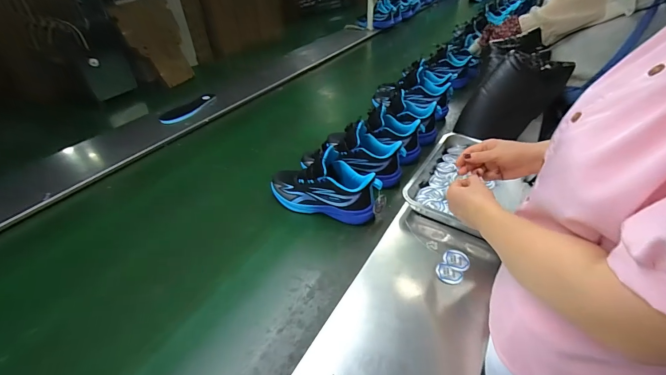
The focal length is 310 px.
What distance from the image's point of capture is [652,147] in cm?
24.7

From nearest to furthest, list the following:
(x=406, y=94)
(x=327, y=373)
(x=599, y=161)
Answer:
(x=599, y=161)
(x=327, y=373)
(x=406, y=94)

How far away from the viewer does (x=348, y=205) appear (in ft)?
2.258

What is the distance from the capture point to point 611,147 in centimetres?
27.6

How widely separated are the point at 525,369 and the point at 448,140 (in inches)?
23.98

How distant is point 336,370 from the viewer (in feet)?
1.532

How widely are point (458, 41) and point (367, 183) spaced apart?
103.9cm

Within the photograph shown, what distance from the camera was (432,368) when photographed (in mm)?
478

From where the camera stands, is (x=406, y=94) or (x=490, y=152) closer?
(x=490, y=152)

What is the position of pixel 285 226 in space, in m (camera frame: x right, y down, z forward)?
(-0.111, 0.091, 0.732)

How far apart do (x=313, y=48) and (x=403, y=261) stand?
1.881 m

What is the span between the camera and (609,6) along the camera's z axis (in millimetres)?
859

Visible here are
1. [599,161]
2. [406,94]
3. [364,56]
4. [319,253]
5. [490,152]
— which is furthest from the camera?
[364,56]

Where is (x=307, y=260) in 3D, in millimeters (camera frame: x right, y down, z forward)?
(-56, 159, 686)

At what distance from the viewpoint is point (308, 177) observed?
2.335 feet

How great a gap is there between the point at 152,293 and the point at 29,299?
0.570m

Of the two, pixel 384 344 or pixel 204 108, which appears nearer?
pixel 384 344

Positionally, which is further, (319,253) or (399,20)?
(399,20)

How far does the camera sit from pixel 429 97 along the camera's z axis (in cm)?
102.2

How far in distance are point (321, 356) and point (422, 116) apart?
27.20 inches

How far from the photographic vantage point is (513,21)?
104.0 centimetres

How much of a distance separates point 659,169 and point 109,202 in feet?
3.621

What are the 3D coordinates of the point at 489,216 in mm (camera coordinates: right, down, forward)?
(215, 39, 429)
